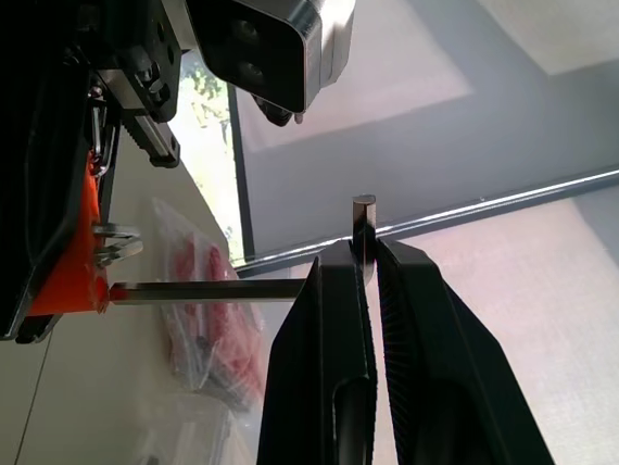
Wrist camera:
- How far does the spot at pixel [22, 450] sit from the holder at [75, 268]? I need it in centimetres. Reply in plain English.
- Measured point to point, the holder at [75, 268] and the spot at pixel [22, 450] are 23.8 cm apart.
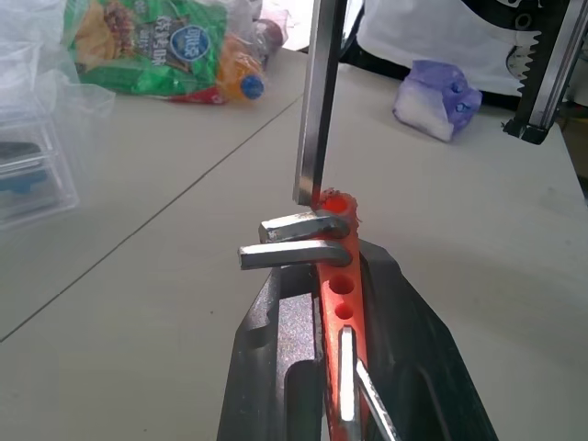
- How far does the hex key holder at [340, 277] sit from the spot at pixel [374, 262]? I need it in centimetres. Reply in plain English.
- Measured point to point, the spot at pixel [374, 262] and the hex key holder at [340, 277] are 1.0 cm apart.
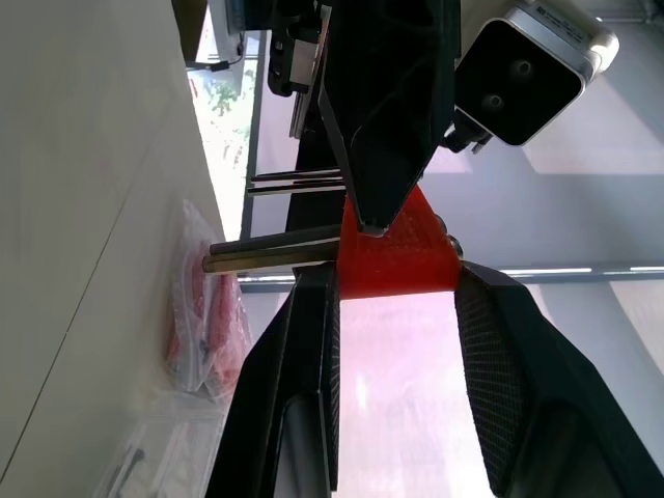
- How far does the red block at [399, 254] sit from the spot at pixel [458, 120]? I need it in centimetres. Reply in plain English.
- Measured point to point, the spot at pixel [458, 120] and the red block at [399, 254] are 9.8 cm apart.
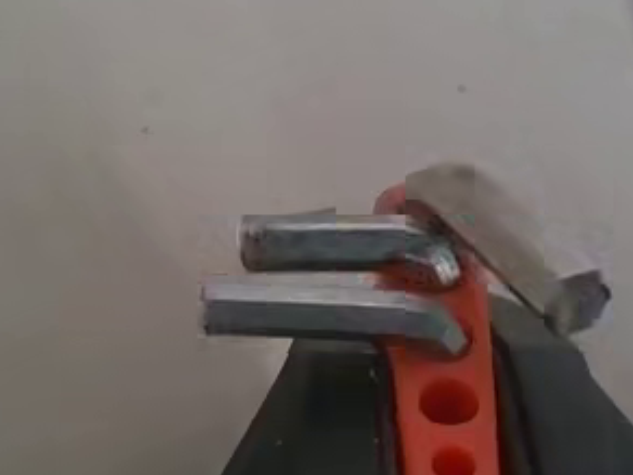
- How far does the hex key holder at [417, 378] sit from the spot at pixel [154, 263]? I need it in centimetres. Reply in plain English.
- Measured point to point, the spot at pixel [154, 263] and the hex key holder at [417, 378] are 4.2 cm apart.
